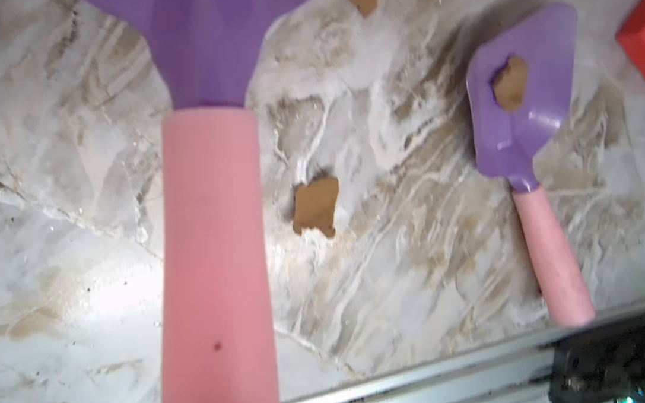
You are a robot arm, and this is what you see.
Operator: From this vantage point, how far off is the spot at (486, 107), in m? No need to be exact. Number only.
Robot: 0.26
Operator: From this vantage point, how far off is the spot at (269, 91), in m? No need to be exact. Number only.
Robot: 0.23
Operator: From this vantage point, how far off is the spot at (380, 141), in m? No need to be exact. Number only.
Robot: 0.26
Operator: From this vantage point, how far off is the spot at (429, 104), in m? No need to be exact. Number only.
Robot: 0.27
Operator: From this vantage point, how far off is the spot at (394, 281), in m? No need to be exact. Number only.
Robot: 0.29
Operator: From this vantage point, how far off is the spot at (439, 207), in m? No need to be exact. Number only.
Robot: 0.29
